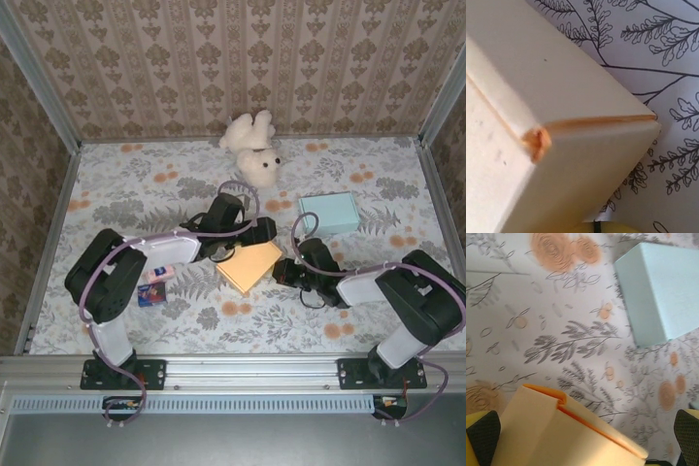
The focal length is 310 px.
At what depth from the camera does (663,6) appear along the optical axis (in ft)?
0.284

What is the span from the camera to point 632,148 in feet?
0.264

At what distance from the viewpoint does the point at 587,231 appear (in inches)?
3.28

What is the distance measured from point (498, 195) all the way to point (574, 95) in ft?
0.086

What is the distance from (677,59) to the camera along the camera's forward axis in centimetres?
8.3

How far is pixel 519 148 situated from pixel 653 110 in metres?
0.045

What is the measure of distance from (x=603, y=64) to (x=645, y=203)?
4.5 centimetres

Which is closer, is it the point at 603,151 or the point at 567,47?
the point at 603,151

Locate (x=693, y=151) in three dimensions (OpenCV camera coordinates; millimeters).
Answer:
(29, 9, 79)

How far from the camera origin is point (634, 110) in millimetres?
79

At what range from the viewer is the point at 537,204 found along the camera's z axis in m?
0.066

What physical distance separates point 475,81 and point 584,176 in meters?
0.031

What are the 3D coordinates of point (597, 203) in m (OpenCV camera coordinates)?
(0.004, 0.025, 0.091)

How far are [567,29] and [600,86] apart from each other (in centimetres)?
4.0

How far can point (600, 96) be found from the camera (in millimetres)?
76

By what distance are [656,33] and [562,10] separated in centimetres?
4.3

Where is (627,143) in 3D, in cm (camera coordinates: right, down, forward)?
(1.1, 0.7, 7.6)

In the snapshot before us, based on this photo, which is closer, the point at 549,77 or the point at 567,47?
the point at 549,77

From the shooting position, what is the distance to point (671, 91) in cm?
8.4

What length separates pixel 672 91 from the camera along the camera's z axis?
84mm
